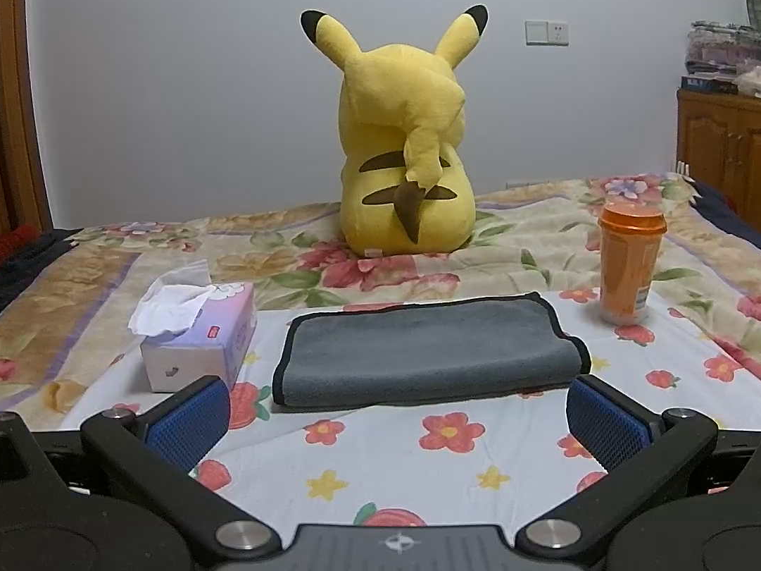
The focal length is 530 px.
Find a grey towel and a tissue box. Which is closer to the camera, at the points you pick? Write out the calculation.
Grey towel: at (500, 345), depth ≈ 53.4 cm
Tissue box: at (215, 345), depth ≈ 47.0 cm
Compare the depths: 47.0 < 53.4
Closer: tissue box
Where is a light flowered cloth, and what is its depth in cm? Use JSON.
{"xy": [63, 332], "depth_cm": 59.9}
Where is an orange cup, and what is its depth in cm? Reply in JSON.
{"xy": [633, 230], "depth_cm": 53.8}
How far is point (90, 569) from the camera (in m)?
0.046
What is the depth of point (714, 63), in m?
1.638
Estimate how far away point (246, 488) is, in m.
0.360
